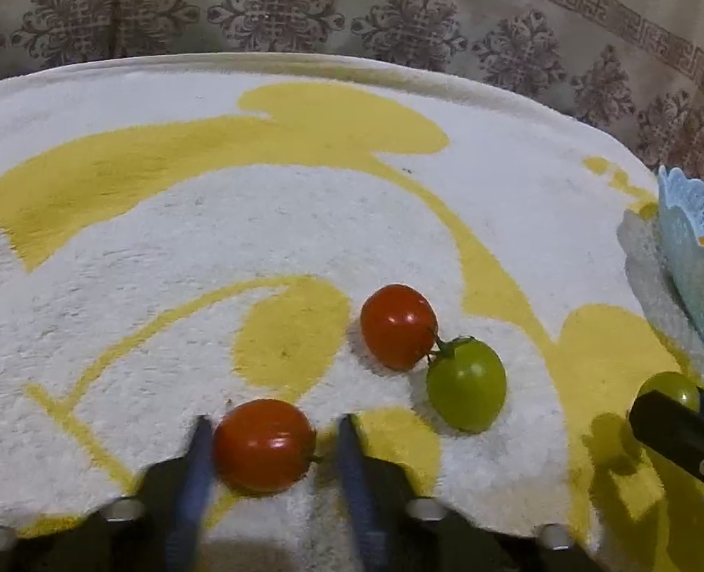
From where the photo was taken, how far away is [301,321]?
16.2 centimetres

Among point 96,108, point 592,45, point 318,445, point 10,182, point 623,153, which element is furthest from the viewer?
point 592,45

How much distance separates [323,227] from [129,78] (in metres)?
0.232

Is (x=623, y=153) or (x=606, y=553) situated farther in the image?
(x=623, y=153)

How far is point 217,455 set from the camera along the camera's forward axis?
107 mm

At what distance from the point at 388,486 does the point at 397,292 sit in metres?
0.077

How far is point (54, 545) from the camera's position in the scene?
2.16 inches

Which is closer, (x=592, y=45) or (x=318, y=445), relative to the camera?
(x=318, y=445)

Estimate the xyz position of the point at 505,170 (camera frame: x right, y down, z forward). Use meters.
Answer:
(0.114, -0.083, 0.294)

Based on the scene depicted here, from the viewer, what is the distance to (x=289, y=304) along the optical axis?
16.6 cm

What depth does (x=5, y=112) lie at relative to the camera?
0.222 meters

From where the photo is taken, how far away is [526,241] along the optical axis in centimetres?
23.7

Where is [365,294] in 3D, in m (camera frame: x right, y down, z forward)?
(0.006, 0.004, 0.180)

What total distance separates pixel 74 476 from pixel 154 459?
2.5 cm

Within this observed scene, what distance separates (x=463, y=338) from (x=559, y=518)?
7.6 cm

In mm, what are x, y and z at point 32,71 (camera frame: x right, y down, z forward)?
(-319, -238, 323)

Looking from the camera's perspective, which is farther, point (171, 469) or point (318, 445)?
point (318, 445)

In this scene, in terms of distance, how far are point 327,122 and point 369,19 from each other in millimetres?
212

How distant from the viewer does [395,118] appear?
321 mm

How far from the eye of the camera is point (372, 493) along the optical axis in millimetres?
87

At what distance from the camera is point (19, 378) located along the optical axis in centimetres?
11.0

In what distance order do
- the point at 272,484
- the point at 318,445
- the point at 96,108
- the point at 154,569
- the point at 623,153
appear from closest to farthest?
the point at 154,569 < the point at 272,484 < the point at 318,445 < the point at 96,108 < the point at 623,153

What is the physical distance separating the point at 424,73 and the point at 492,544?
392mm
